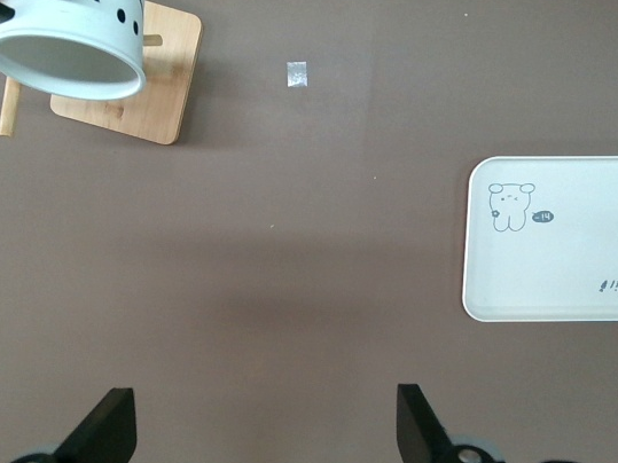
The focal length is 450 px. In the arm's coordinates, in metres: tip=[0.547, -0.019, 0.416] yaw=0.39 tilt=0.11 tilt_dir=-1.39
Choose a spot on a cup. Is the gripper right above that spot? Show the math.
Cup: pixel (68, 31)
Where the gripper would land: (296, 214)
Error right in the image ≈ -0.124 m
Error up in the image ≈ 0.159 m
Image right, in the arm's axes = (cos(yaw), sin(yaw)) = (cos(0.39), sin(0.39)) = (0.925, 0.380)
Image up, in the arm's axes = (-sin(yaw), cos(yaw)) = (-0.380, 0.925)
Move = error right · image right + error up · image up = -0.124 · (0.925, 0.380) + 0.159 · (-0.380, 0.925) = (-0.175, 0.100) m
Goal = tip + move = (0.547, -0.019) + (-0.175, 0.100) = (0.372, 0.081) m
Length of the move = √((-0.175)² + 0.100²) = 0.202 m
Lined up (within 0.02 m)? 0.202 ≥ 0.02, so no
